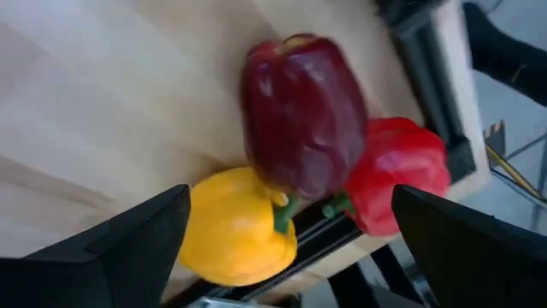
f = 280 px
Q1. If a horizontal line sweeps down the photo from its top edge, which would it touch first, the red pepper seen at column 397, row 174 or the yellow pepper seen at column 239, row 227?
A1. the red pepper

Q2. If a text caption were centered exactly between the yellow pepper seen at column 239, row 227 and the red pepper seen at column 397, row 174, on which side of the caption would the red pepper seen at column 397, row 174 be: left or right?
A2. right

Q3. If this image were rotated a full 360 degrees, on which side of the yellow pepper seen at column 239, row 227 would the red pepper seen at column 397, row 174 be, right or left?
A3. right

